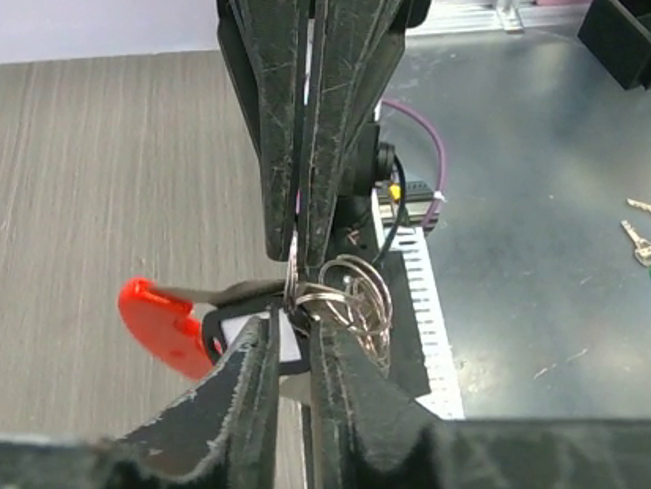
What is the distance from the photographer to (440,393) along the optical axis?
538mm

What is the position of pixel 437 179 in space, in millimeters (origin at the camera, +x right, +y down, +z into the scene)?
(118, -69, 659)

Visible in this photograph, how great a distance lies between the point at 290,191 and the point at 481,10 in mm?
752

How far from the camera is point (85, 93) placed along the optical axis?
724mm

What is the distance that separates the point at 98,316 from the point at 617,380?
0.473 metres

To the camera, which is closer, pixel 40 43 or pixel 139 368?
pixel 139 368

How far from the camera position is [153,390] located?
1.762 ft

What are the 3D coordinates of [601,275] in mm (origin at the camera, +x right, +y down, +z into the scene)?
(267, 30, 602)

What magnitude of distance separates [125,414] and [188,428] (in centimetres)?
48.8

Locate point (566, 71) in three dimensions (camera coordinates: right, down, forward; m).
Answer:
(0.288, -0.206, 0.746)

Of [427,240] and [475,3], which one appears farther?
[475,3]

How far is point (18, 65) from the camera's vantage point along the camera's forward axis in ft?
2.458

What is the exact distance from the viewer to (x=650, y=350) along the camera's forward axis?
562 millimetres

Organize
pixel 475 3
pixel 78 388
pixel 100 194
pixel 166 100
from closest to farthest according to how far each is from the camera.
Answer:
pixel 78 388 → pixel 100 194 → pixel 166 100 → pixel 475 3

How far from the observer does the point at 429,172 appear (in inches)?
26.13

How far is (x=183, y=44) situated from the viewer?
30.30 inches

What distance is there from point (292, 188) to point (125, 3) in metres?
0.701

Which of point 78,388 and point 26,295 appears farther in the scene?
point 26,295

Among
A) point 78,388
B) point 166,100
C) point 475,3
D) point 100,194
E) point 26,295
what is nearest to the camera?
point 78,388

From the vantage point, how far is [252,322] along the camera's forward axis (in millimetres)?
136

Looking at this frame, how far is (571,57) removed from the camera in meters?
0.759

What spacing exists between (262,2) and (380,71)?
5.0 cm
